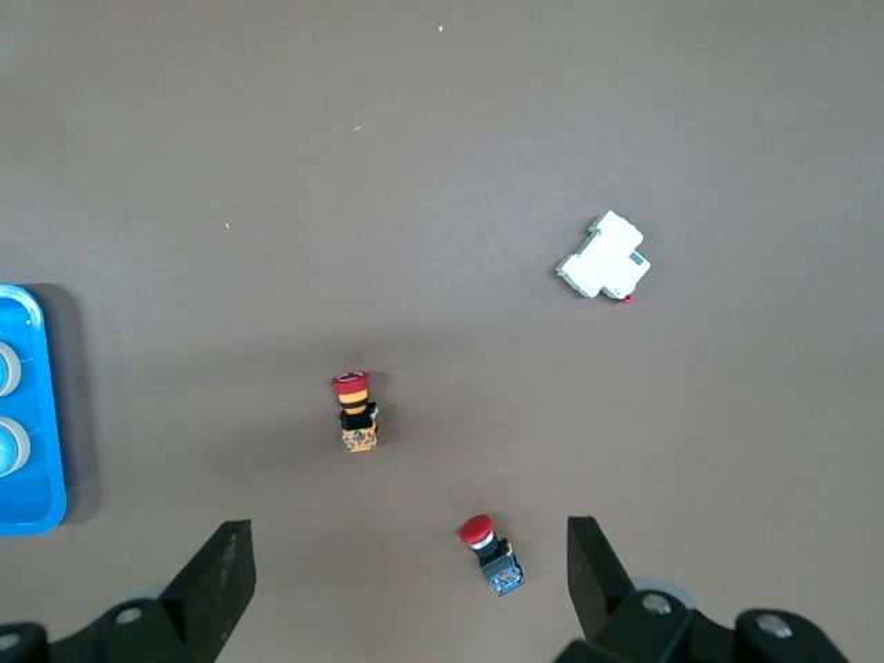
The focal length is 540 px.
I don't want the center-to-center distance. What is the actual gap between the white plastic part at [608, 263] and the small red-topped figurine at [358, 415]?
Approx. 0.214m

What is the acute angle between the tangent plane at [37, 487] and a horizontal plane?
Approx. 2°

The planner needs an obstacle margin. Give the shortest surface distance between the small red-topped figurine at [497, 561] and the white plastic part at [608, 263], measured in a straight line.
Approx. 0.252m

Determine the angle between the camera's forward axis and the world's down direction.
Approx. 6°

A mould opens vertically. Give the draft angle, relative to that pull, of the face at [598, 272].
Approx. 89°

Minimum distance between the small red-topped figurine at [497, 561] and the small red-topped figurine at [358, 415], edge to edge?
Approx. 0.129m

